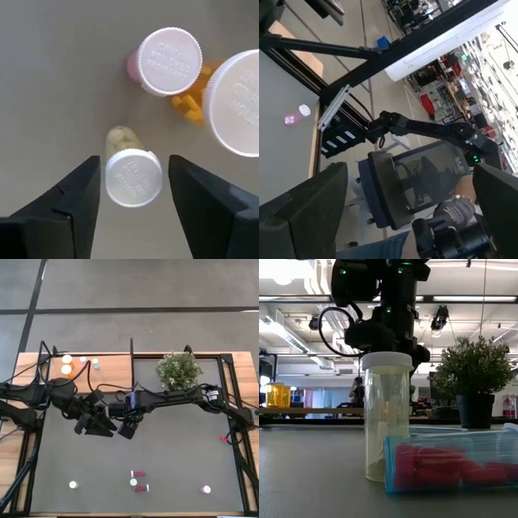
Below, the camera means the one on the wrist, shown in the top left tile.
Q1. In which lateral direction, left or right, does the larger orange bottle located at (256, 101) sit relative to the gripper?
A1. My answer: right.

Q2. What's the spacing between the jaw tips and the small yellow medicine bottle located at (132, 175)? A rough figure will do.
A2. I estimate 1 centimetre.

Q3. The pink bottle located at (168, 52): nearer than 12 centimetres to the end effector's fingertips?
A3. Yes.

